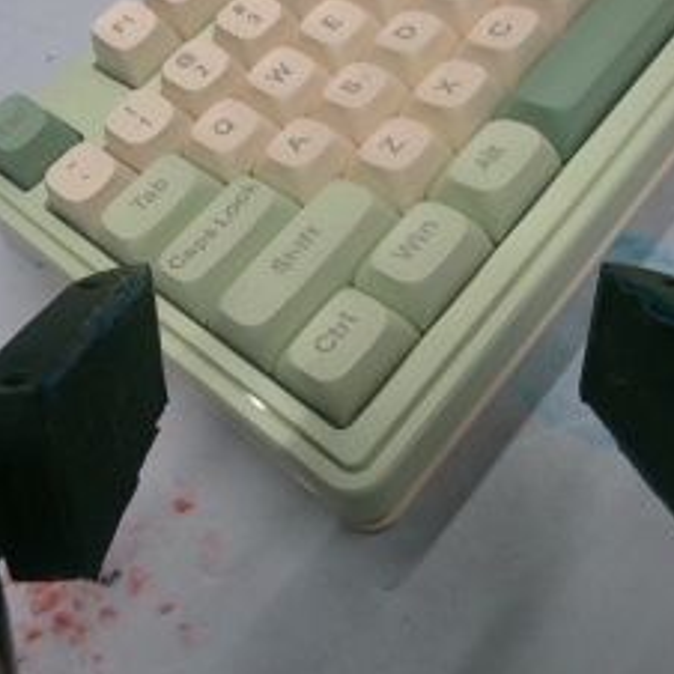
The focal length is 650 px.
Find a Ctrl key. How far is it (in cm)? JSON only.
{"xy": [356, 341], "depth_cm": 11.4}
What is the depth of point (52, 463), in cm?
7.4
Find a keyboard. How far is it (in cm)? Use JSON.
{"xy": [368, 162], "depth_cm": 13.0}
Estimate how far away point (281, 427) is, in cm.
11.8
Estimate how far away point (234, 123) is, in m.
0.145
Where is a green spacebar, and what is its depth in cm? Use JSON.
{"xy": [571, 87], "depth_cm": 12.9}
